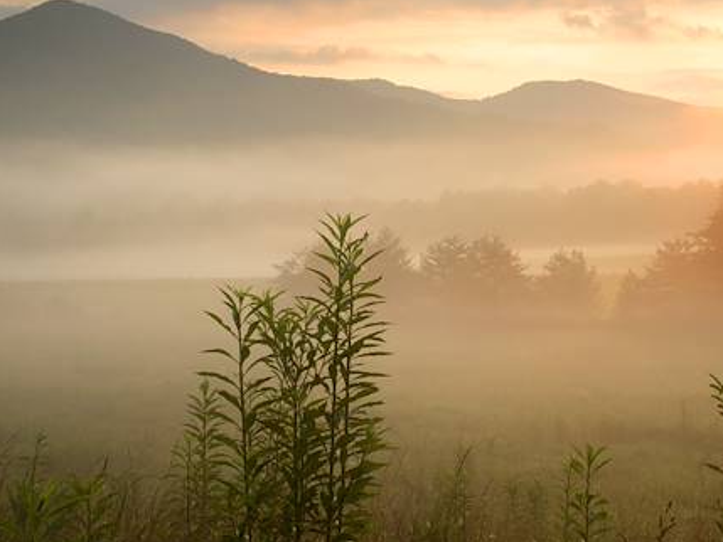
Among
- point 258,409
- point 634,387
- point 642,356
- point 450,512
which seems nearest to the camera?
point 258,409

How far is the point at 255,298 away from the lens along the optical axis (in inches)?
228

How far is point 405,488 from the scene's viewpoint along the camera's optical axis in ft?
57.2

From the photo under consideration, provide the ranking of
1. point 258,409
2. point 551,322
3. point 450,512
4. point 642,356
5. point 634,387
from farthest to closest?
point 551,322, point 642,356, point 634,387, point 450,512, point 258,409

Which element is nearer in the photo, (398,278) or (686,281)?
(686,281)

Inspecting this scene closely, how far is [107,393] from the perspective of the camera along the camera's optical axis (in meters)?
46.4

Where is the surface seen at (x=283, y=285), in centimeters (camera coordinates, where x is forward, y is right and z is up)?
(7369, -567, -108)

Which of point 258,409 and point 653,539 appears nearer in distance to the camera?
point 258,409

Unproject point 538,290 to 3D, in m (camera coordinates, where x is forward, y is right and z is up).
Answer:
(75.70, 13.78, -1.51)

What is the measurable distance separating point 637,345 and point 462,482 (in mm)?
50057

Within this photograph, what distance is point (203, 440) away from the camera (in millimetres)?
8039

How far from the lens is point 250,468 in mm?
5789

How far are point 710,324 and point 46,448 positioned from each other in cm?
3839

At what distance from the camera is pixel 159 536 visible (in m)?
8.46

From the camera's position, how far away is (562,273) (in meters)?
75.5

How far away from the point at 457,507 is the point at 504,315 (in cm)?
6496

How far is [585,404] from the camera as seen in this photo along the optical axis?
1519 inches

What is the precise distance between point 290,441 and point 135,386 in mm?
44860

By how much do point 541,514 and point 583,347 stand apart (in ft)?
159

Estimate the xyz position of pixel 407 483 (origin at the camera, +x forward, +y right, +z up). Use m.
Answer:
(17.94, 0.84, -3.91)

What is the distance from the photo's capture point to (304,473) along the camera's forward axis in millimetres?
5633

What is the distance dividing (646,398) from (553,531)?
1151 inches

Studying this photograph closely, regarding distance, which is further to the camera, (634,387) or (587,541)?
(634,387)
